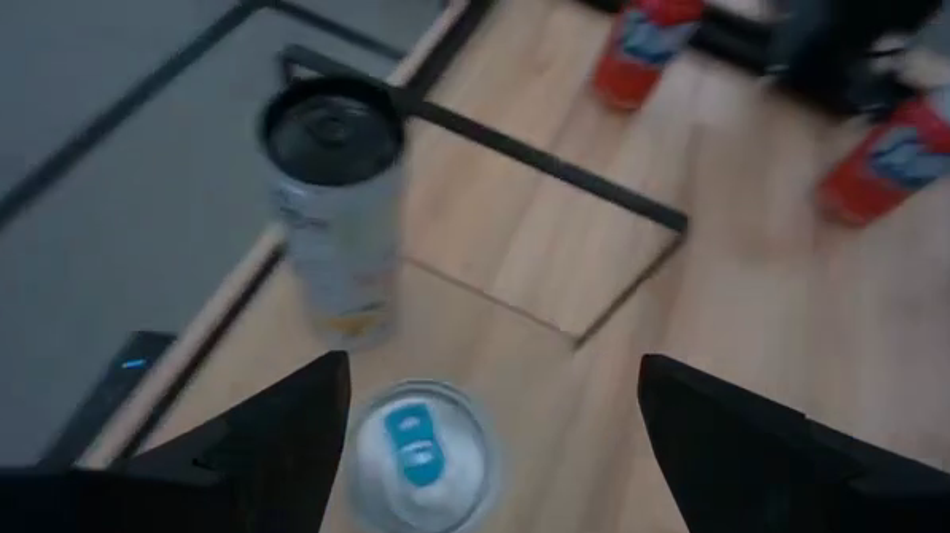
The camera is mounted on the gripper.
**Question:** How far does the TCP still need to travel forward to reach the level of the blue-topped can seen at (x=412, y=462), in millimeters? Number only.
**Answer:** 34

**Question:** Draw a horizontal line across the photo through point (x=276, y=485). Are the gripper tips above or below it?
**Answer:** above

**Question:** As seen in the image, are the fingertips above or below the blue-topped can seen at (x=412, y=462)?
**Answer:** above

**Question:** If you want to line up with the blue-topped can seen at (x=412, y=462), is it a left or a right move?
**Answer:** left

